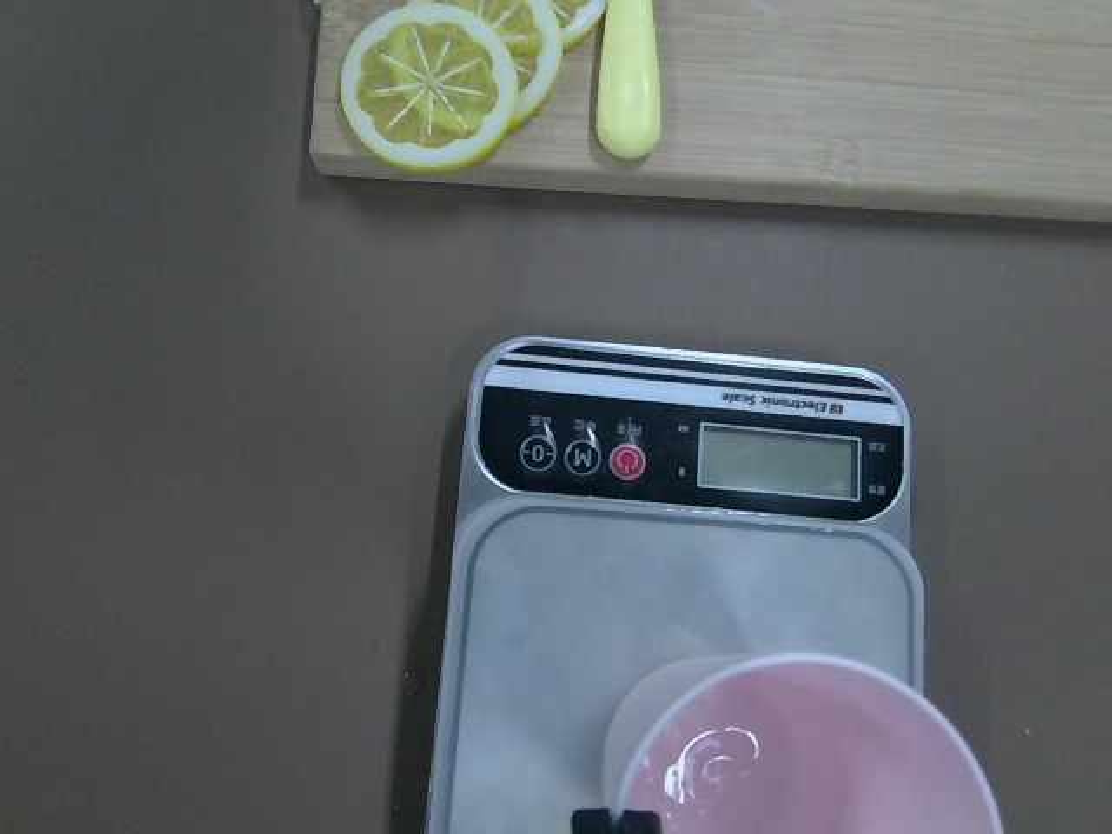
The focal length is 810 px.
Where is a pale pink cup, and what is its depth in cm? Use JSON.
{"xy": [819, 765], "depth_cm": 22.4}
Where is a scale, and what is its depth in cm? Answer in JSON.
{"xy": [574, 643], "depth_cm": 24.2}
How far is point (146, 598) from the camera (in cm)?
26.9
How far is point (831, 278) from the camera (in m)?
0.301
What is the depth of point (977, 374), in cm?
29.9
